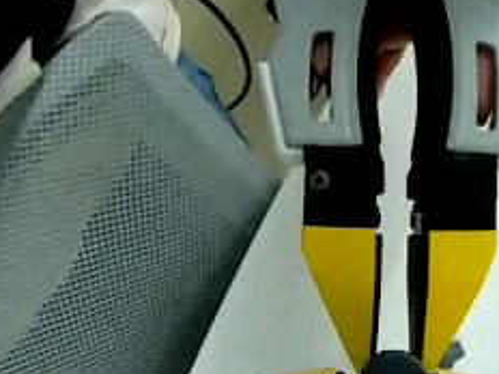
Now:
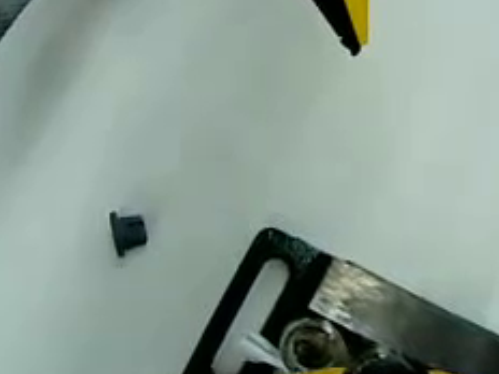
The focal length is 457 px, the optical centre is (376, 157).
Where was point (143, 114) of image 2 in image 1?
hidden
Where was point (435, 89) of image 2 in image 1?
out of view
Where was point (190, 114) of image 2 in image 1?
hidden
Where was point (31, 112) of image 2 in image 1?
hidden
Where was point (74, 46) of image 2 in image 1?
hidden
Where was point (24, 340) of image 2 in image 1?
out of view
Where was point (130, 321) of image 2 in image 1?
out of view
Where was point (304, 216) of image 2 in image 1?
out of view
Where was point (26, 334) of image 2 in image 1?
out of view
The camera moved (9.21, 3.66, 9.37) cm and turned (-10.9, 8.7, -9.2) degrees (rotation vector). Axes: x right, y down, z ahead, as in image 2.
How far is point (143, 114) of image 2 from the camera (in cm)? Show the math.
Same point in image 1: hidden, so can't triangulate
Depth ≈ 19.0 cm
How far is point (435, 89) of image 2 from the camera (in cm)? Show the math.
Same point in image 1: out of view, so can't triangulate
Depth ≈ 22.5 cm
